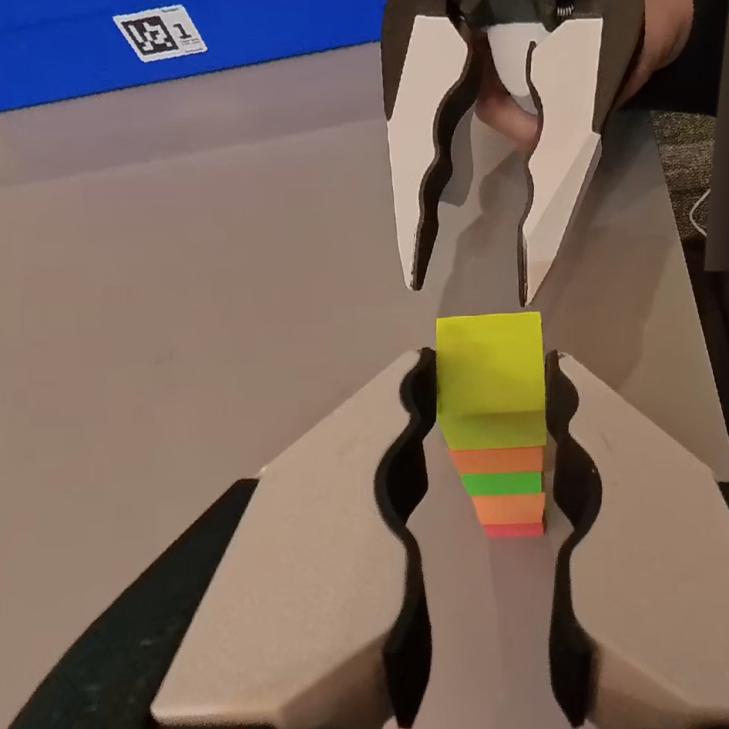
Query: Camera-to-spot at pixel <617, 542> range?
Result: Approximately 76 millimetres.
Query: Of the two, the spot at pixel <463, 423> and the spot at pixel <503, 276>, which is closest to the camera?
Result: The spot at pixel <463, 423>.
Query: Compute the depth of the spot at pixel <321, 495> in camera coordinates.
Result: Approximately 93 millimetres.
